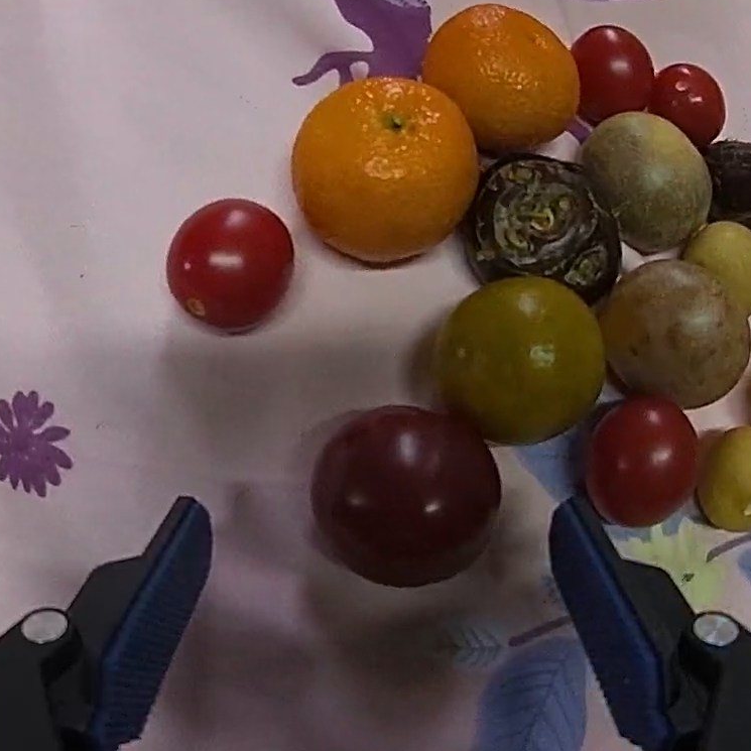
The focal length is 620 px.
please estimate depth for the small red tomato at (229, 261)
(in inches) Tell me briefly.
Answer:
The small red tomato at (229, 261) has a depth from the camera of 5.3 in.
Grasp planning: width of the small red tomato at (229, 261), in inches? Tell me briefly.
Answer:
Side to side, the width of the small red tomato at (229, 261) is about 1.2 in.
